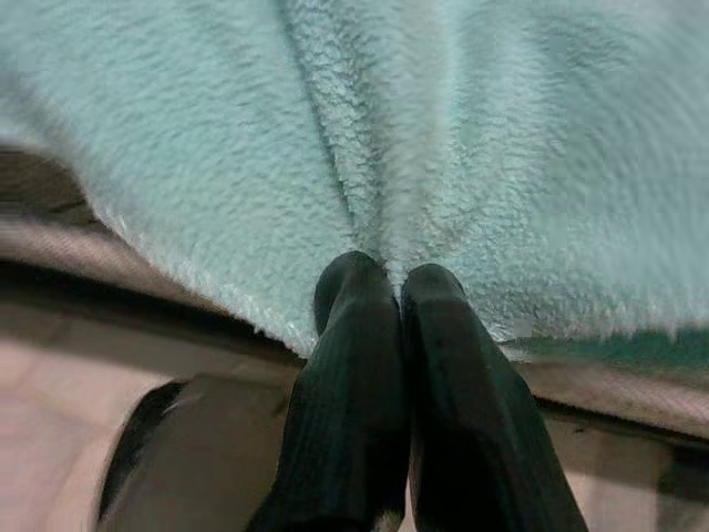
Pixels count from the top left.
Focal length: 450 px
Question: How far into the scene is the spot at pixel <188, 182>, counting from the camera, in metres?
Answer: 0.088 m

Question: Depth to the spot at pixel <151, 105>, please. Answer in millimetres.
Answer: 82 mm

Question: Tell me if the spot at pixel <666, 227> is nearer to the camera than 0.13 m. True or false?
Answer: true

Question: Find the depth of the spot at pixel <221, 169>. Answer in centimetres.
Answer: 8.8 cm

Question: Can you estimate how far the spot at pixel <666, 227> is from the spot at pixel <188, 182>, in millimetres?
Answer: 91 mm

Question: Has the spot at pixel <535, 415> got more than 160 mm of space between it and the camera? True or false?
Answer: false

